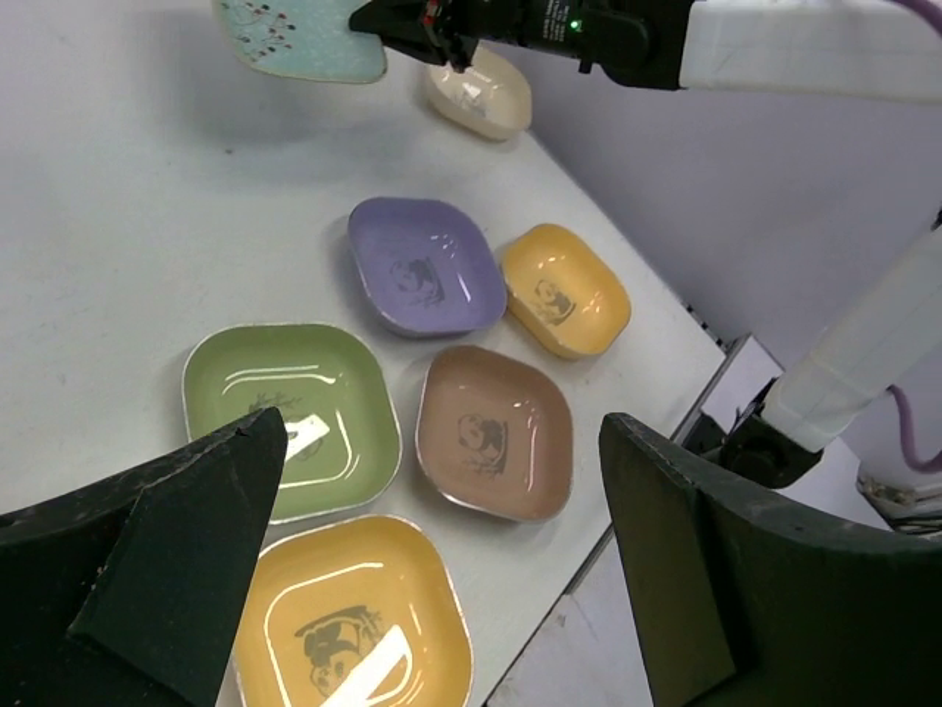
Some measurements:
The yellow plate seen at x=570, y=301 has a depth from the camera of 640 millimetres.
The distance between the lens and the purple plate seen at x=433, y=280 is 559 millimetres.
Measured across, the yellow plate seen at x=570, y=301 comes to 145 millimetres.
